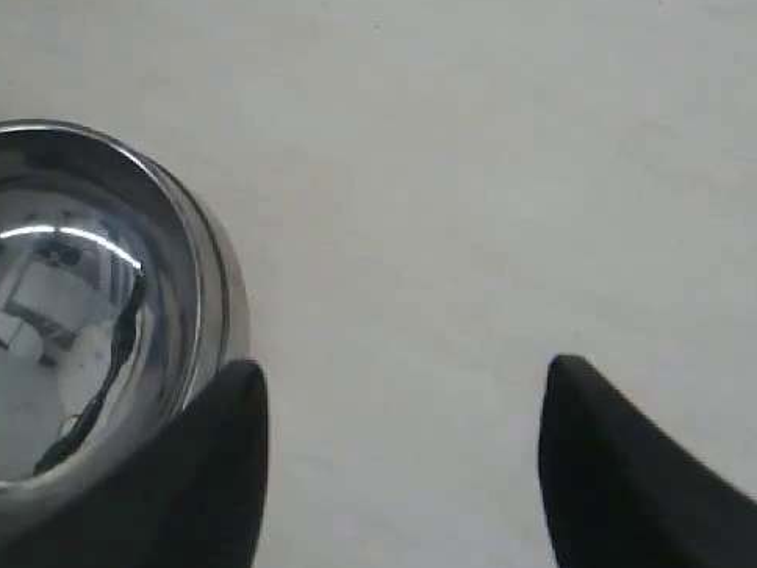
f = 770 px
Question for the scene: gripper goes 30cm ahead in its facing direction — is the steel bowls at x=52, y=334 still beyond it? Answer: no
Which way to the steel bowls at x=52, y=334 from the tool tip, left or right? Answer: left
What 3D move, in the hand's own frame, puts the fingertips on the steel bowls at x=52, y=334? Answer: 12.1cm to the left / 6.4cm down / 13.7cm forward
